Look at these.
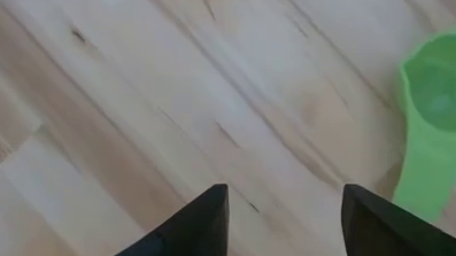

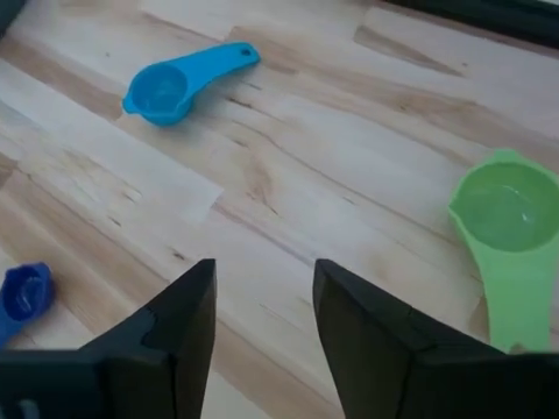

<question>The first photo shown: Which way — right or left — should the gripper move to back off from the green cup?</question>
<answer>left</answer>
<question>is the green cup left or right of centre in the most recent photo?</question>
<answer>right</answer>
